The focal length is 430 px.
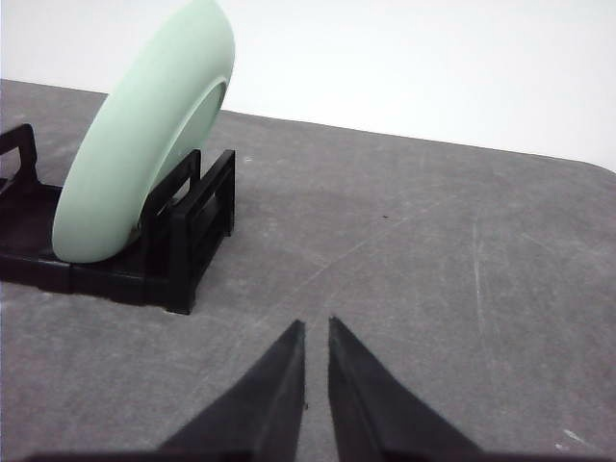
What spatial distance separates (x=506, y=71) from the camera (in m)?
0.652

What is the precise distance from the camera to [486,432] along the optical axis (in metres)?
0.250

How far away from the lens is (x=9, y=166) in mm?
463

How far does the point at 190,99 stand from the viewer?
0.244m

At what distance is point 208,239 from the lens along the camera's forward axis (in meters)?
0.341

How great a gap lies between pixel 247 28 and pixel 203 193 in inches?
17.68

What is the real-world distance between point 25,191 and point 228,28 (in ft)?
0.791

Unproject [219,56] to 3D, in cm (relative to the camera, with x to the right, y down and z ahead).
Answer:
(-5.9, -10.6, 26.7)

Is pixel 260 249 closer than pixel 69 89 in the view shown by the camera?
Yes

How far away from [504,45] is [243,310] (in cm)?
56.3

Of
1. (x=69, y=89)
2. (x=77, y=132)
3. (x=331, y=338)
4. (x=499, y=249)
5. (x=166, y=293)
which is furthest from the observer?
(x=69, y=89)

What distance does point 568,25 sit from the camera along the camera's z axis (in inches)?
24.24

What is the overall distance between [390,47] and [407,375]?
521 millimetres

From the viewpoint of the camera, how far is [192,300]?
12.05 inches

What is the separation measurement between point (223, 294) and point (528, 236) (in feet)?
1.075

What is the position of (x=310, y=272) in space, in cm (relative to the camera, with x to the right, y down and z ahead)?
(-0.5, 3.6, 36.0)

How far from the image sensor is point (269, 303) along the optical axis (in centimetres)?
32.2

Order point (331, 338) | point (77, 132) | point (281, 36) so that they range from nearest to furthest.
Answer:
point (331, 338) → point (77, 132) → point (281, 36)

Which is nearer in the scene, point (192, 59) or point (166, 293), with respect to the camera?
point (192, 59)

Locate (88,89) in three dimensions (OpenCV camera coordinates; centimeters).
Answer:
(-37.0, -22.7, 71.0)

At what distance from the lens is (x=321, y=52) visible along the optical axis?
2.159 ft

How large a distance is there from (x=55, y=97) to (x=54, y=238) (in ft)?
1.706
